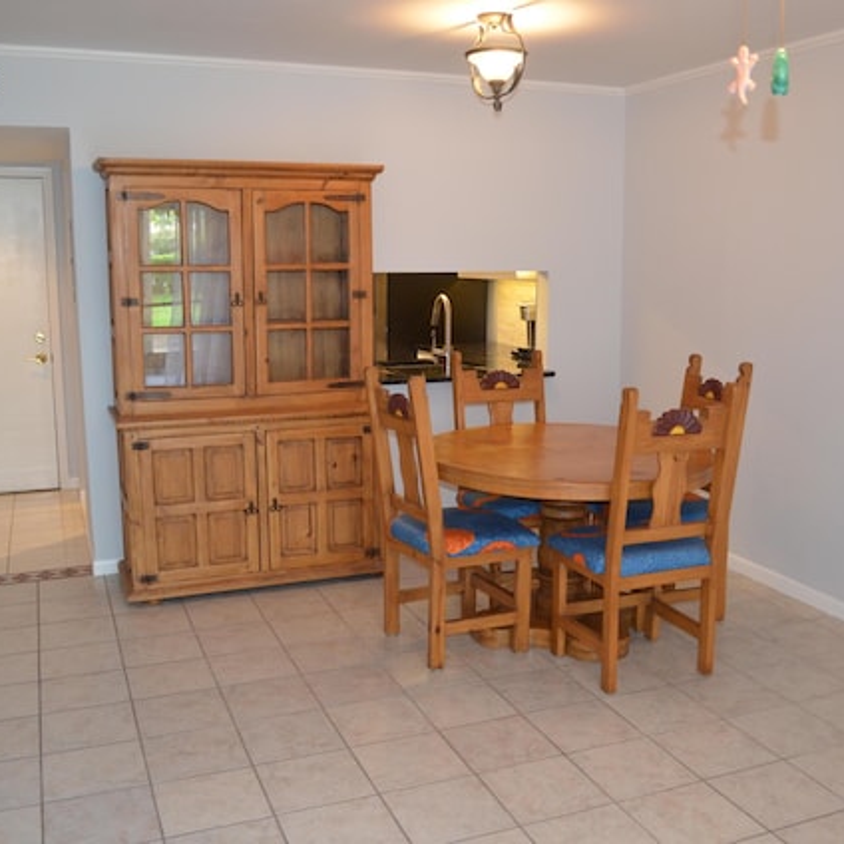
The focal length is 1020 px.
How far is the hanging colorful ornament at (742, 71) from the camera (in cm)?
268.9
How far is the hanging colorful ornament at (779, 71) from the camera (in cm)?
256.2
